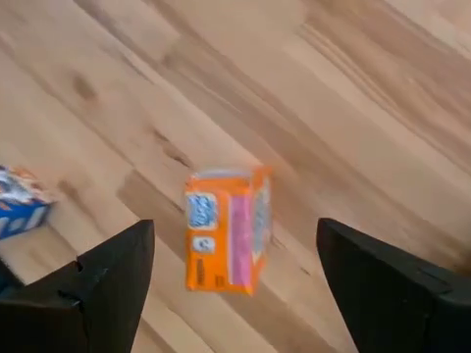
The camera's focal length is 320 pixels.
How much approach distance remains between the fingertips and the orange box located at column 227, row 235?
Approximately 6.7 cm.
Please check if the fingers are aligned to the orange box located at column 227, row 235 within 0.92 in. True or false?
False.
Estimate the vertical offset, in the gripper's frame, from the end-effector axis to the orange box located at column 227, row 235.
Down: 4.2 cm.
